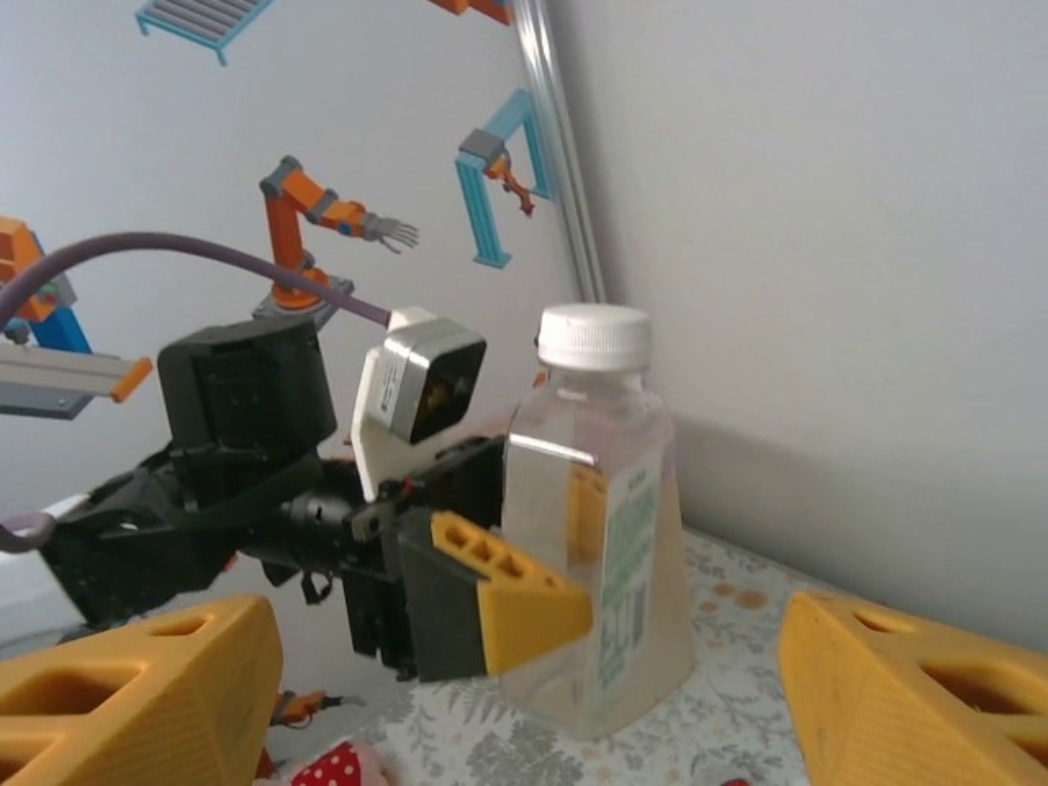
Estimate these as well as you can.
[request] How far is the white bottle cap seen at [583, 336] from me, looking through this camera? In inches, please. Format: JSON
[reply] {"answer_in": 8.4}
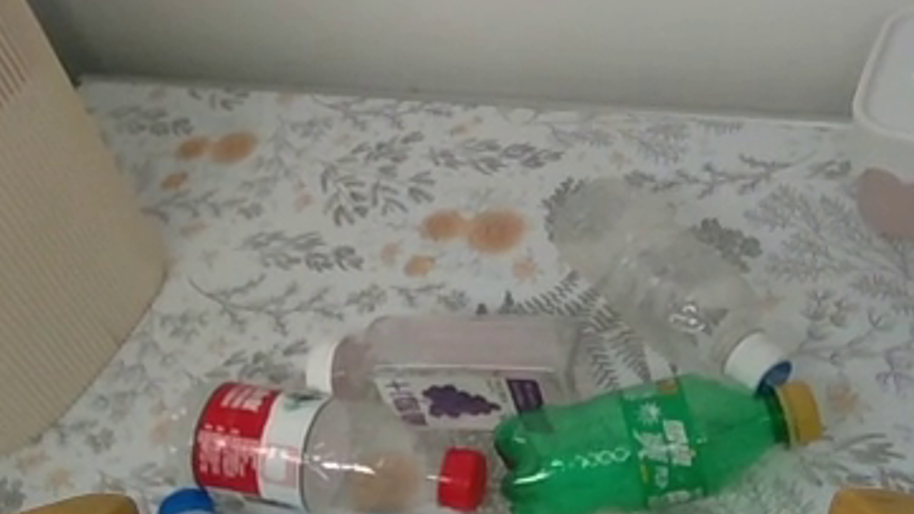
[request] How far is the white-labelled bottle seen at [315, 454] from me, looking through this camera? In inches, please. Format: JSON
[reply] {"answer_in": 20.4}
